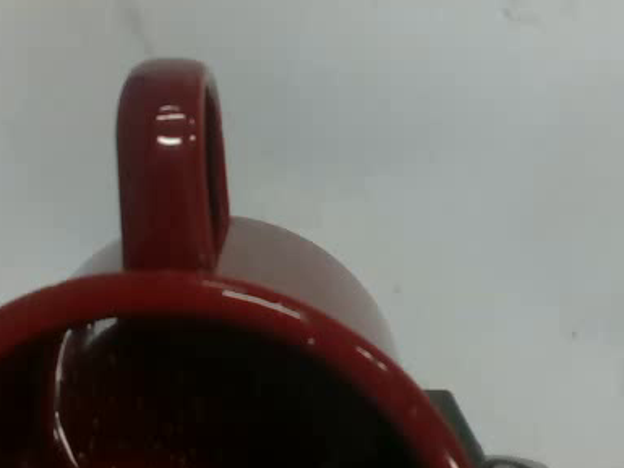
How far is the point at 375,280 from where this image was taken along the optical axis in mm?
352

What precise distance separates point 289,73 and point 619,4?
112 mm

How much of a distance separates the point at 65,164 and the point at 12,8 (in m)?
0.063

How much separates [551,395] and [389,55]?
0.130 metres

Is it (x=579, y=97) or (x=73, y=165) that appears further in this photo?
(x=73, y=165)

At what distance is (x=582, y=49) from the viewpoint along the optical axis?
13.19 inches

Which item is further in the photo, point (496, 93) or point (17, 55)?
point (17, 55)

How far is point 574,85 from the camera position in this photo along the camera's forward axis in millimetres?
336

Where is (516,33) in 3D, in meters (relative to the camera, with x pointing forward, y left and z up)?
(0.339, -0.068, 0.068)

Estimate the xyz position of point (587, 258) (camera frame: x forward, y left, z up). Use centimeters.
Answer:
(33.7, -9.2, -0.8)

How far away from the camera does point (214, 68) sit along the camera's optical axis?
36.1cm

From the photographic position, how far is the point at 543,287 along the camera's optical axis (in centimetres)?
34.0

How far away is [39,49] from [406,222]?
155mm

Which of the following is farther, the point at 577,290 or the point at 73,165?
the point at 73,165

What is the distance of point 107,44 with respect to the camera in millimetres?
369

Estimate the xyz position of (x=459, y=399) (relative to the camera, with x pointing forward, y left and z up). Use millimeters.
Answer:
(347, -52, -58)

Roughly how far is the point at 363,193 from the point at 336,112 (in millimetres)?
31

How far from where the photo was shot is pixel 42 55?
1.227ft

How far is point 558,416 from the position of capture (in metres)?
0.341

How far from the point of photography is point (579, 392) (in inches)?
13.35

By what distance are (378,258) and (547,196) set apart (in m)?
0.061
